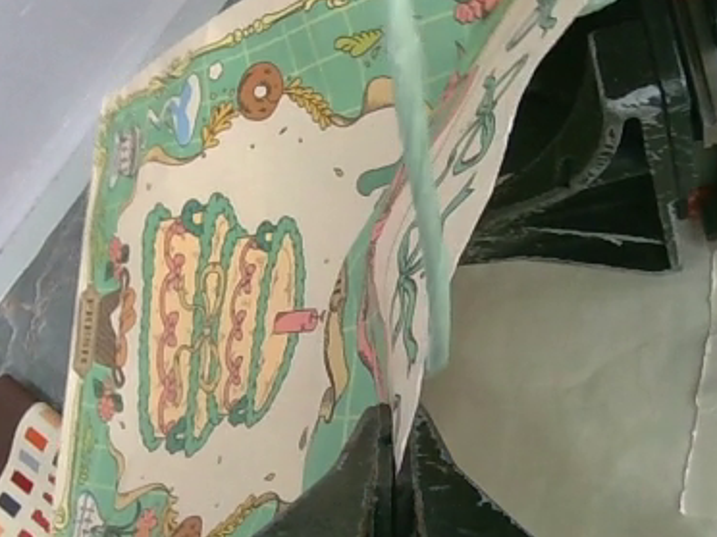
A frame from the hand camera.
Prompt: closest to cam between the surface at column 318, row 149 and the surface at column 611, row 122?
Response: The surface at column 611, row 122 is nearer the lens.

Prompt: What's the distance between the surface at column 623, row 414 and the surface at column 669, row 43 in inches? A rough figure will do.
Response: Roughly 8 inches.

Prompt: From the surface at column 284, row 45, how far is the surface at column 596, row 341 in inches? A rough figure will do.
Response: approx 7 inches

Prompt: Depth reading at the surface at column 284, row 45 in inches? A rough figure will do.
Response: The surface at column 284, row 45 sits about 11 inches away.

